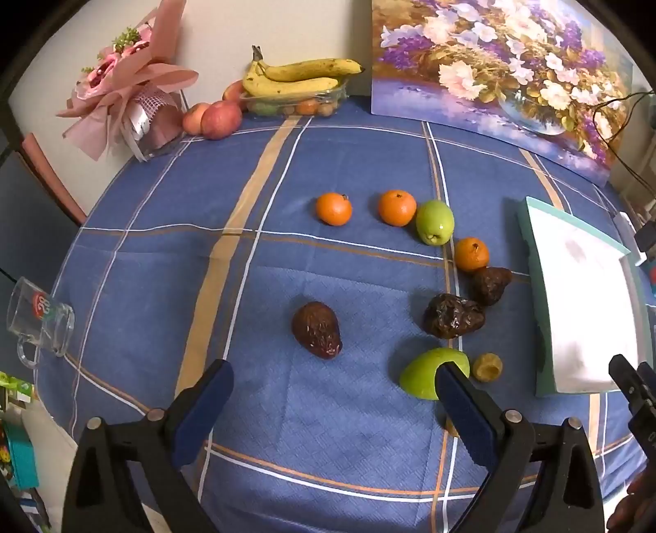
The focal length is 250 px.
<question>Would pushing the green apple near [436, 222] to the right, as seen from the camera, move it toward the wrinkly dark fruit near [315, 328]?
A. yes
B. no</question>
<answer>B</answer>
<question>If a level laser beam moves upward across the image from its bottom, which of the orange fruit near [397, 206] or the wrinkly dark fruit near [315, 328] does it cross first?
A. the wrinkly dark fruit
B. the orange fruit</question>
<answer>A</answer>
<question>If the wrinkly dark fruit near [315, 328] tows the green apple near [436, 222] behind it, which way is the pair heading in the image, right or left?
A. right
B. left</question>
<answer>B</answer>
